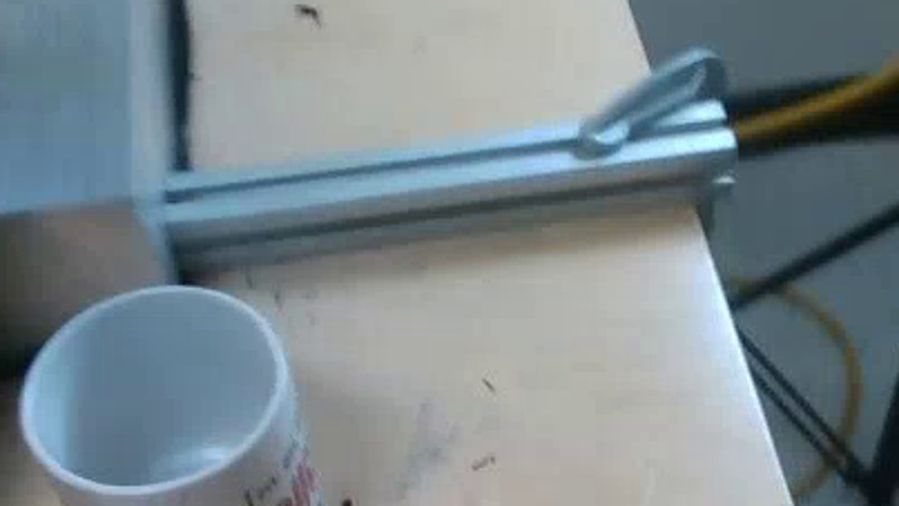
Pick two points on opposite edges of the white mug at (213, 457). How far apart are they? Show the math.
Physical span ≈ 7.7 cm
Edges: (61, 500), (304, 432)
Apparent span = sqrt((304 - 61)^2 + (500 - 432)^2) = 252 px
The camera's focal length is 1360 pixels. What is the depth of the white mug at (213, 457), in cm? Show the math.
Distance = focal length * physical span / apparent span = 1360 * 7.7 / 252 = 41.6 cm
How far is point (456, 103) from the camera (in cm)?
64.2
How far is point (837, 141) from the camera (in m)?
1.759
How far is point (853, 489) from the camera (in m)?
1.409
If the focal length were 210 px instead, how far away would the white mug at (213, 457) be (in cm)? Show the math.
Distance = focal length * physical span / apparent span = 210 * 7.7 / 252 = 6.4 cm
